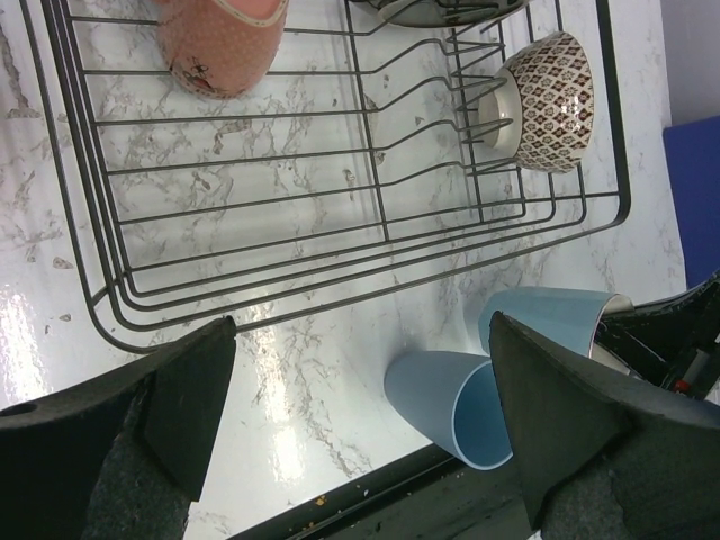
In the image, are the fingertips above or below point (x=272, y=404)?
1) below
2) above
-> 2) above
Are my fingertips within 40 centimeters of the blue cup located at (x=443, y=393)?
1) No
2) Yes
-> 2) Yes
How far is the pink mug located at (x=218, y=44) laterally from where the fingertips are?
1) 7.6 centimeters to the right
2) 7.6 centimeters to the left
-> 2) 7.6 centimeters to the left
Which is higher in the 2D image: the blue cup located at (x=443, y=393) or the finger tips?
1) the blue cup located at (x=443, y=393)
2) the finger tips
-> 2) the finger tips
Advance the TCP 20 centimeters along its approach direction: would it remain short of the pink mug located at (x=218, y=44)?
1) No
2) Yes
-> 1) No
